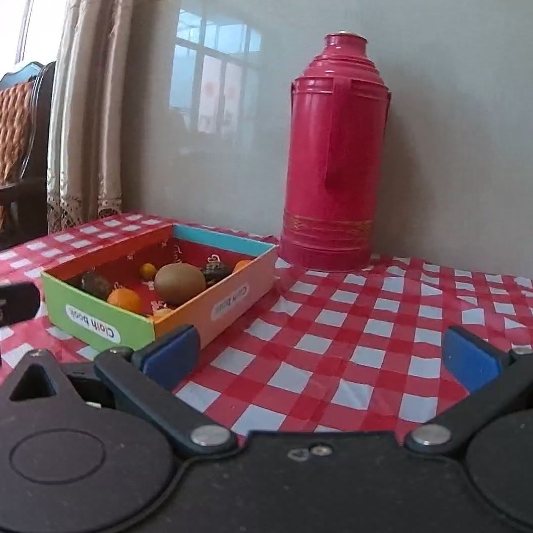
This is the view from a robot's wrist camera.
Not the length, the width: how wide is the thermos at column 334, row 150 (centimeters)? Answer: About 14.0 centimeters.
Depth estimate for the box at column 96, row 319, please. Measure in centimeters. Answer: Close to 27.3 centimeters.
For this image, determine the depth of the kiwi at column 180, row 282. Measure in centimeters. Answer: Close to 38.8 centimeters.
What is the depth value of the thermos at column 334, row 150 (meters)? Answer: It's 0.491 meters away.
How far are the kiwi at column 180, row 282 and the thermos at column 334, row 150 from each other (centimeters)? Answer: That's roughly 26.0 centimeters.
